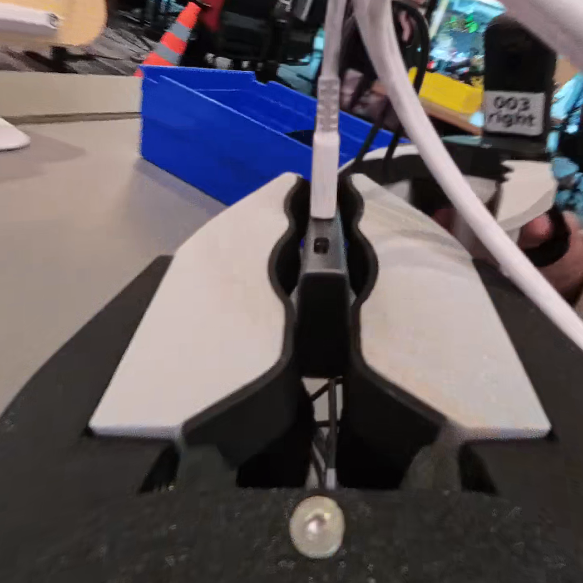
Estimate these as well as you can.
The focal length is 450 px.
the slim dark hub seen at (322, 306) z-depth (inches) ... 3.3
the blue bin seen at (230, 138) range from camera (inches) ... 16.9
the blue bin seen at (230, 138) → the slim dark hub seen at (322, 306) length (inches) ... 15.2
